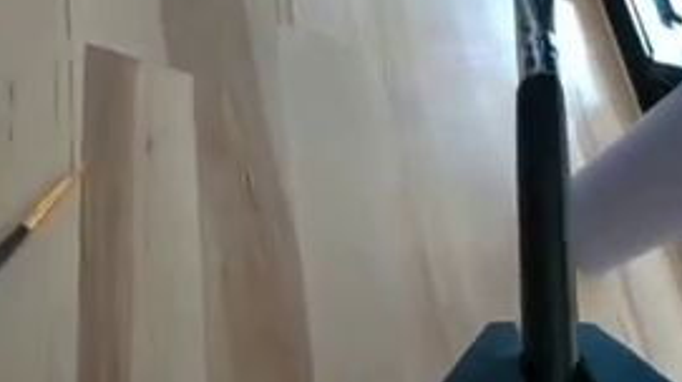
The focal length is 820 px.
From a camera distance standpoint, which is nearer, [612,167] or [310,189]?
[310,189]

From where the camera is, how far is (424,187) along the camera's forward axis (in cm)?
41.0

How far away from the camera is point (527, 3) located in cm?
11.6

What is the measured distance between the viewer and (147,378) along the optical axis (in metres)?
0.282

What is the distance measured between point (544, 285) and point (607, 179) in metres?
0.354

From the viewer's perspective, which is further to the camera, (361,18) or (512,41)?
(512,41)

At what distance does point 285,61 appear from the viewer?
397 millimetres

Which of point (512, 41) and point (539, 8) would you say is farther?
point (512, 41)

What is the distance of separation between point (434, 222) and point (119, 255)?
0.158m

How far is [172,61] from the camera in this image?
1.175 feet

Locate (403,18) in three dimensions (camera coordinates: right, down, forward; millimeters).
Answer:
(38, -99, 473)

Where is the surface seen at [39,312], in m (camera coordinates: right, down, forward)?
(-0.093, 0.039, 0.274)

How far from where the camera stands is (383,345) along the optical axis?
1.129ft

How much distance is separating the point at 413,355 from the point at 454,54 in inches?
8.09

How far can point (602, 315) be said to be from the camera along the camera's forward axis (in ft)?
1.439

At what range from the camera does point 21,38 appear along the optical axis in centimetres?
32.2

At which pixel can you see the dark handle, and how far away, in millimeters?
[532,265], 93 millimeters

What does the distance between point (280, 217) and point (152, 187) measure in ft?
0.177
